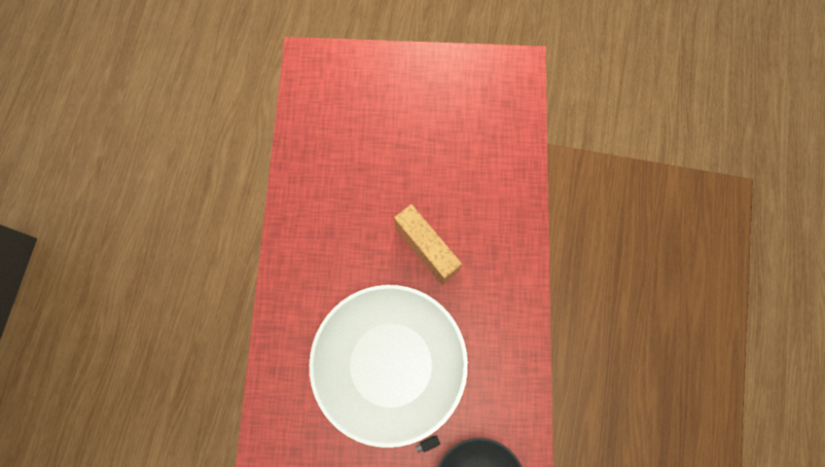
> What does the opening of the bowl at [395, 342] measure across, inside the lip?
~18.1 centimeters
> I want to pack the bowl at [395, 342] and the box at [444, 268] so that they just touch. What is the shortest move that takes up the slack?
~3.4 centimeters
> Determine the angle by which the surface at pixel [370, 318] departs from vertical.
~46°
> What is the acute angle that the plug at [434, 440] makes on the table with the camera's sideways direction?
~24°
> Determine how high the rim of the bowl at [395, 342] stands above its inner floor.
~7.4 centimeters
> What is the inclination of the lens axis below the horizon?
~75°
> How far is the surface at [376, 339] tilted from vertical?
~90°
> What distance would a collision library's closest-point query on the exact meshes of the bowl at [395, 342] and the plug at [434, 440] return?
~3.1 centimeters
